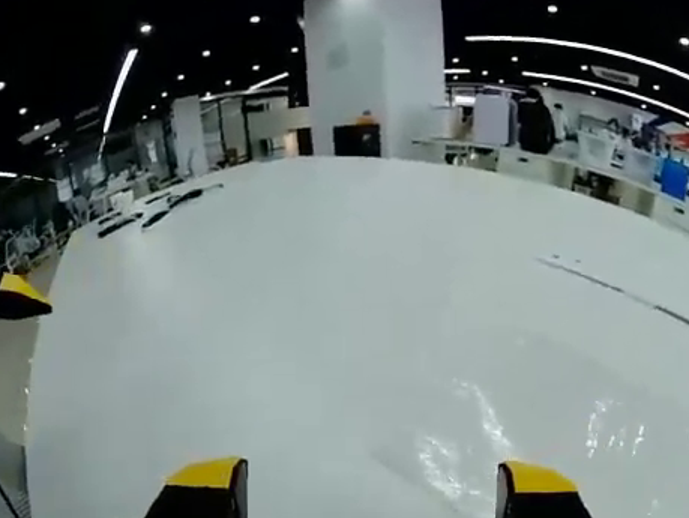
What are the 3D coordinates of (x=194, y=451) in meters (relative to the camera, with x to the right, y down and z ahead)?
(-0.101, 0.119, 0.162)

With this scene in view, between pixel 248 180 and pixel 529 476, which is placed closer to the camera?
pixel 529 476

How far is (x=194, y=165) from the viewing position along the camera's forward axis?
18.647 ft

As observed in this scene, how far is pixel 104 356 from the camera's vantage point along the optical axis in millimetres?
255

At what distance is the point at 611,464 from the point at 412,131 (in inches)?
111.13

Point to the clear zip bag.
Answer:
[548, 431]

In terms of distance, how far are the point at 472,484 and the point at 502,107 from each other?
2.488 m

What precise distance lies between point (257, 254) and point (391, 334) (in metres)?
0.258

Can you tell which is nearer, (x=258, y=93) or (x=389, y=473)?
(x=389, y=473)

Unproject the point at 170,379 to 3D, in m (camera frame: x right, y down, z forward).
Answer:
(-0.149, 0.093, 0.224)

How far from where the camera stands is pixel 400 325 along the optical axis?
10.66 inches

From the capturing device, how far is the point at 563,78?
14.342ft

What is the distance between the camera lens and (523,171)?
195.8 cm

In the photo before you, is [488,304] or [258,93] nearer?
[488,304]

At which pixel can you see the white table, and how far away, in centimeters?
[263, 271], 39.1 centimeters

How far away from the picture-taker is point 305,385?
0.702 feet

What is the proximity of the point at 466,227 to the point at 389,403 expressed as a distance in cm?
37.6

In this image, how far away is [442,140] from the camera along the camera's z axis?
234.4cm

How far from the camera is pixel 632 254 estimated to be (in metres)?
0.401
